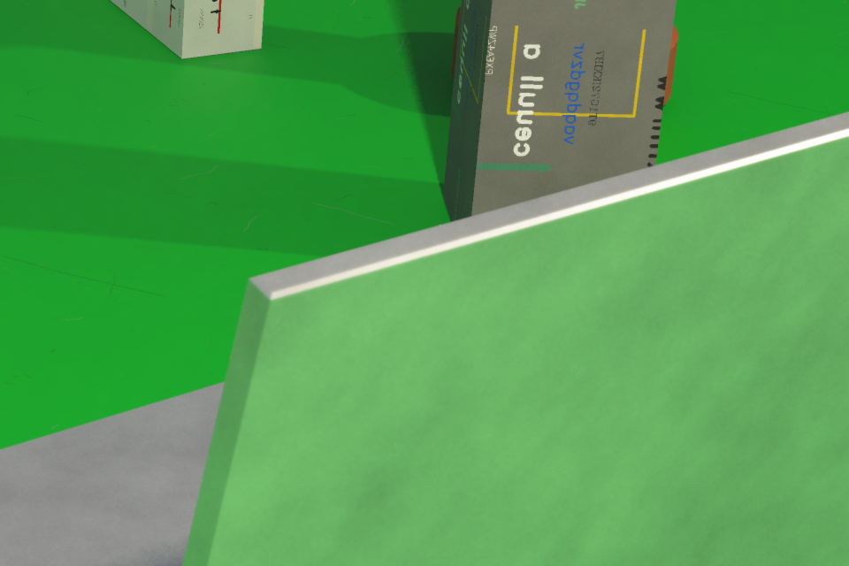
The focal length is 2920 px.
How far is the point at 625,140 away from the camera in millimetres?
1138

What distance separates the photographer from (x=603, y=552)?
0.77 meters

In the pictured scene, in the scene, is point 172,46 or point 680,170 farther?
point 172,46

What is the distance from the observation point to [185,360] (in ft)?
3.50

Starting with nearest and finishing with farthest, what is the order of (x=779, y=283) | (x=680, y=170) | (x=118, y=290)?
(x=680, y=170) → (x=779, y=283) → (x=118, y=290)

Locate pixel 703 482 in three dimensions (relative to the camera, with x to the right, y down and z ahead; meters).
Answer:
(0.074, 0.053, 0.777)

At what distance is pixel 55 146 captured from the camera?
4.037ft

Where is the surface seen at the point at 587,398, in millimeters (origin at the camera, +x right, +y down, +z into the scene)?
(40, 28, 714)

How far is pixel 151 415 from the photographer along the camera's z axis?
100.1 centimetres

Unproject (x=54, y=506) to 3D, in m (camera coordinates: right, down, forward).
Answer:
(-0.119, 0.072, 0.941)

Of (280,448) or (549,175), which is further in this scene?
(549,175)

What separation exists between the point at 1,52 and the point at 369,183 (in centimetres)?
20.5

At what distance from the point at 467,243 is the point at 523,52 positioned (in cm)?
48.0

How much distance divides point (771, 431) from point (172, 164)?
19.33 inches

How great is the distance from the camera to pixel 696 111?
132.4cm

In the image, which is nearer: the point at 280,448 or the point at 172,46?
the point at 280,448

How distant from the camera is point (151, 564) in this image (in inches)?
35.97

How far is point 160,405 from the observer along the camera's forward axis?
100.8 centimetres

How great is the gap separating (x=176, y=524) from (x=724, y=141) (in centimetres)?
43.9

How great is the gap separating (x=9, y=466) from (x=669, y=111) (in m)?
0.46

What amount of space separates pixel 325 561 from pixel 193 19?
0.67 m

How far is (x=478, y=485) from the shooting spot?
70.6 cm

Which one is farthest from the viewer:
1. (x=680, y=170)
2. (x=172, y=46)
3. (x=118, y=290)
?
(x=172, y=46)
